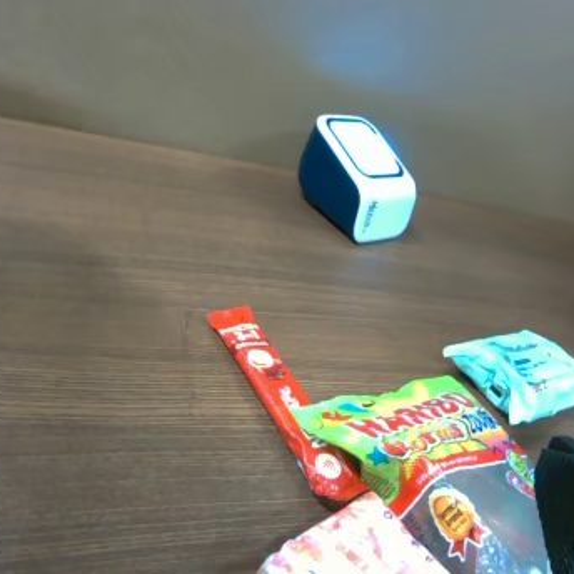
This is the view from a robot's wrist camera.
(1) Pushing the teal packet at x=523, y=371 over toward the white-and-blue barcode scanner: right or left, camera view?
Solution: left
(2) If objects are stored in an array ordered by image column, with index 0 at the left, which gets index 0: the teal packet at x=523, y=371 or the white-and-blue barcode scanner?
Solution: the white-and-blue barcode scanner
